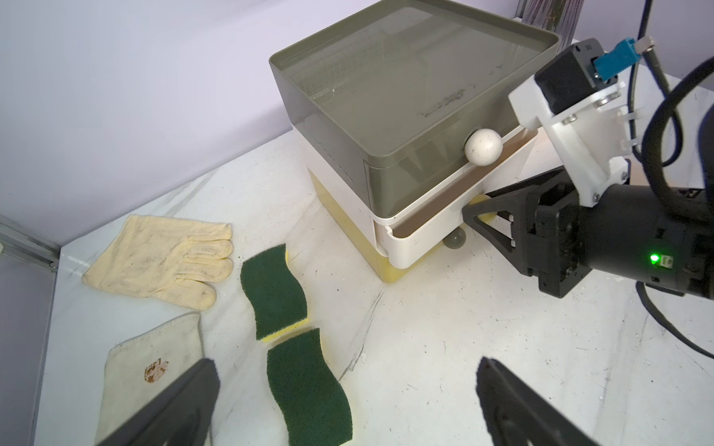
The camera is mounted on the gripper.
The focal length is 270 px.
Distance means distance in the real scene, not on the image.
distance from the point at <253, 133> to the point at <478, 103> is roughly 48.0 cm
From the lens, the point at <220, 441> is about 29.5 cm away.
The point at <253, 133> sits 56.1 cm from the camera.
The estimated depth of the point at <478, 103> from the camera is 20.9 cm.
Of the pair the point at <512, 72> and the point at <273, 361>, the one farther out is the point at <273, 361>.
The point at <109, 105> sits 41.4 cm from the camera.
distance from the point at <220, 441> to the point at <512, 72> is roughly 44.6 cm
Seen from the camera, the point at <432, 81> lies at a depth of 23.4 cm.
